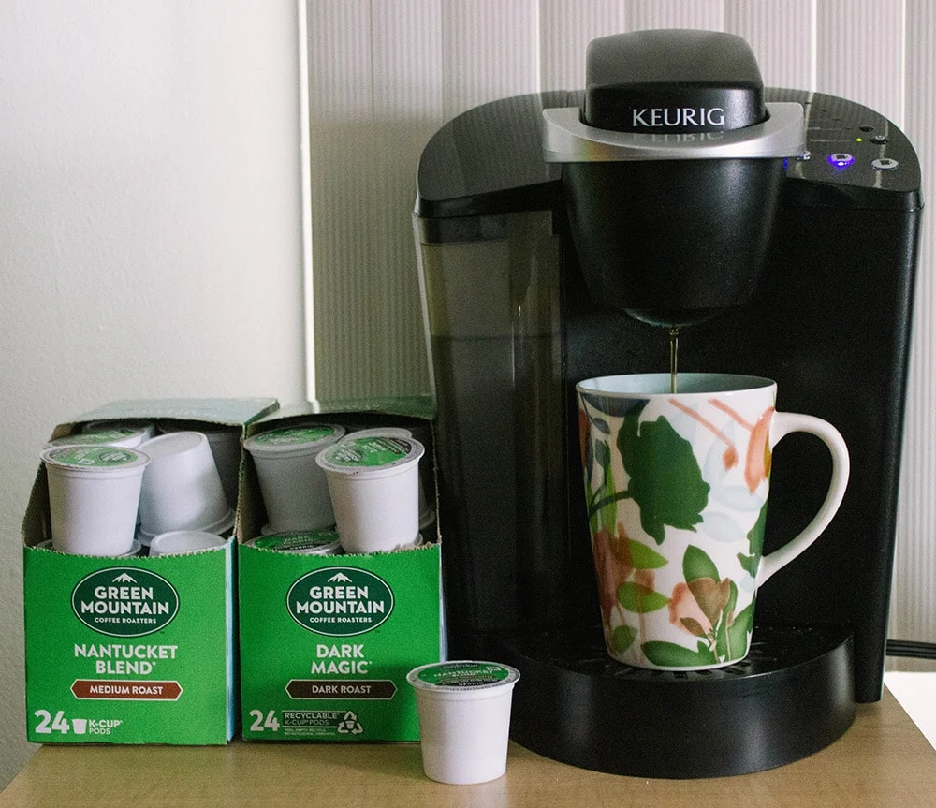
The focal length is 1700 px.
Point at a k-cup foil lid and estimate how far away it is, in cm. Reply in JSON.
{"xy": [462, 675], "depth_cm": 76.7}
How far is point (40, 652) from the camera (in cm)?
79.6
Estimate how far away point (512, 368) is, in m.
0.815
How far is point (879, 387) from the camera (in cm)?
79.8
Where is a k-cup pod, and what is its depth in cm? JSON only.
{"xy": [463, 718], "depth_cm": 75.0}
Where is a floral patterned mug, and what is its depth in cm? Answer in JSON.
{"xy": [688, 511], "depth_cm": 75.6}
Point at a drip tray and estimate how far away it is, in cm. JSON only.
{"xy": [680, 704], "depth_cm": 74.9}
